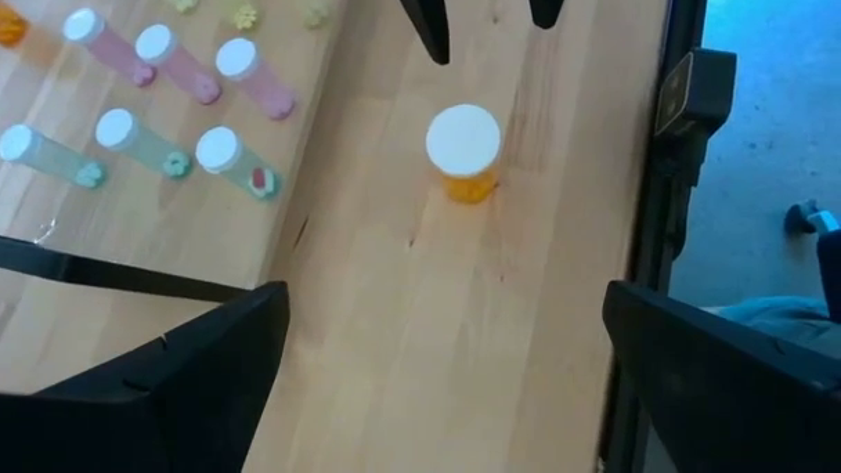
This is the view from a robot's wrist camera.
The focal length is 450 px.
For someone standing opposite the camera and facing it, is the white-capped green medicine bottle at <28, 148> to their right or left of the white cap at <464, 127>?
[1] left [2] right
[2]
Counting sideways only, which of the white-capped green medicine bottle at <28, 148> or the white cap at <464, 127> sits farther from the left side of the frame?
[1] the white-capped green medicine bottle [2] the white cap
[2]
